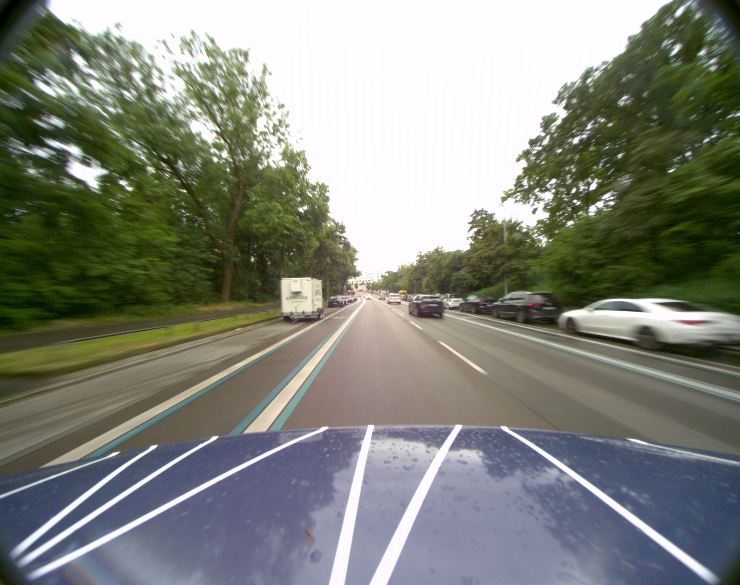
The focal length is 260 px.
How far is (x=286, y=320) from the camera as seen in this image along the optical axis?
614 inches

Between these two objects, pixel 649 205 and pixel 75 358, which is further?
pixel 649 205

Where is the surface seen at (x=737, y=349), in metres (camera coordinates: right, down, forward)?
(8.55, 1.26, 6.08)

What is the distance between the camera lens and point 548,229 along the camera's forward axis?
1250 inches

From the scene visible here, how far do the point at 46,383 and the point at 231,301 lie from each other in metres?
20.7

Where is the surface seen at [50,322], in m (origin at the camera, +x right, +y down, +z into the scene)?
(-13.15, 1.10, 10.67)

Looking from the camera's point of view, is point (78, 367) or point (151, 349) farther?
point (151, 349)

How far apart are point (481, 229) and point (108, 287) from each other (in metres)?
36.8

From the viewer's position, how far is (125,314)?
1289 cm

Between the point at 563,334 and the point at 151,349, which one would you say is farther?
the point at 563,334

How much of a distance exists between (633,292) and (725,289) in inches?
127

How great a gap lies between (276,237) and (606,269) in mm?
19769

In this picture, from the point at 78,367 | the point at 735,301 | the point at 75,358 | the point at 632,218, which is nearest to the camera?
the point at 78,367

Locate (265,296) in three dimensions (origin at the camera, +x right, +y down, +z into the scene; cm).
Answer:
(-1201, 17, 2955)

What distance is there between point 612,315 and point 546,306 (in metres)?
4.51

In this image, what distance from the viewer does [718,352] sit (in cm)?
678

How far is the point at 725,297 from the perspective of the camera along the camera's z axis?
855 cm

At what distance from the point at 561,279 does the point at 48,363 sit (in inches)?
780

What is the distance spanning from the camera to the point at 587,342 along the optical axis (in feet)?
29.3

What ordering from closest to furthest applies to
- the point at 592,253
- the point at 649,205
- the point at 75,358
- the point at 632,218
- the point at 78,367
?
1. the point at 78,367
2. the point at 75,358
3. the point at 649,205
4. the point at 592,253
5. the point at 632,218

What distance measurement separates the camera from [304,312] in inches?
570

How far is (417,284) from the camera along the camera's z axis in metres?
66.9

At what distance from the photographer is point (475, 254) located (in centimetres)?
2306
